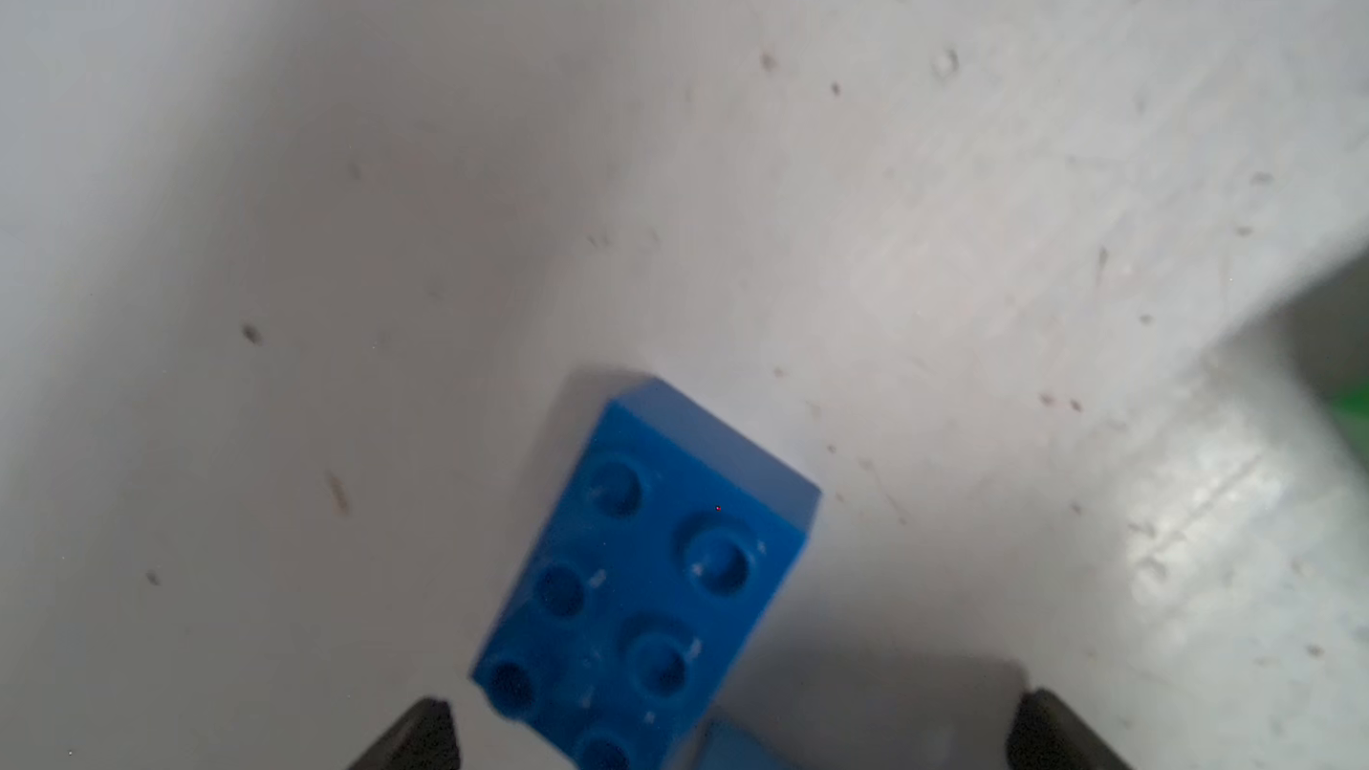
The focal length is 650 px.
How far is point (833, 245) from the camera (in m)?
0.095
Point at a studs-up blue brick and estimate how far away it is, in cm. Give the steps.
Position in the image: (667, 547)
Edges: (548, 740), (732, 430)
Size in pixels = √((732 − 548)² + (740 − 430)²) = 360 px
Real size ≈ 5.0 cm
Depth = focal length × real size ÷ size in pixels = 650 × 5.0 ÷ 360 = 9.0 cm
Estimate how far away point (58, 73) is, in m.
0.128
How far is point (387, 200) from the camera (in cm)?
11.3
